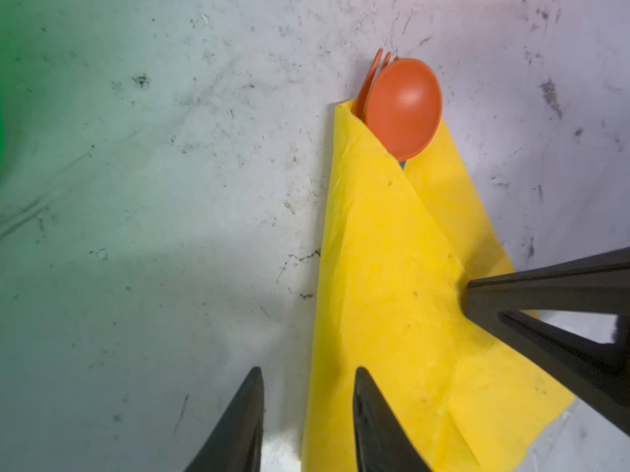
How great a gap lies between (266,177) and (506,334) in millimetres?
136

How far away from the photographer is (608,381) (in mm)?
112

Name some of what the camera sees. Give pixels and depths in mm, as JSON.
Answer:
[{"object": "orange spoon", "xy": [404, 106], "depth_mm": 136}, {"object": "orange fork", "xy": [369, 81], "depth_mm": 143}]

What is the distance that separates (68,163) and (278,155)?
8.5 centimetres

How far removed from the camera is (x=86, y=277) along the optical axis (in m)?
0.103

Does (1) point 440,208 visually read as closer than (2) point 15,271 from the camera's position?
No

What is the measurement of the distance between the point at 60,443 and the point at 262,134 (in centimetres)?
13.8

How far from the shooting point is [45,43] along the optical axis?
0.106 metres

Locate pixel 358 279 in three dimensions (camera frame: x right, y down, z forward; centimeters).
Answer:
(1.9, 1.8, 11.9)

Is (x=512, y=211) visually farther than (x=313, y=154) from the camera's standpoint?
Yes

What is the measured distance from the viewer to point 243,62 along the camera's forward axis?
0.423 feet

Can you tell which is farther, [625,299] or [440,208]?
[440,208]

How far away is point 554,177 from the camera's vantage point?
0.181m

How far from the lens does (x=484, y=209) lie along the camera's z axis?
0.523ft

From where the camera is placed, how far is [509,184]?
0.169 m

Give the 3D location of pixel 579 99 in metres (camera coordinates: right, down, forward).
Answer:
(0.196, -0.095, 0.198)

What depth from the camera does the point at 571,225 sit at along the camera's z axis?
181 millimetres

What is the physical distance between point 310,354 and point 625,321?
0.134 meters
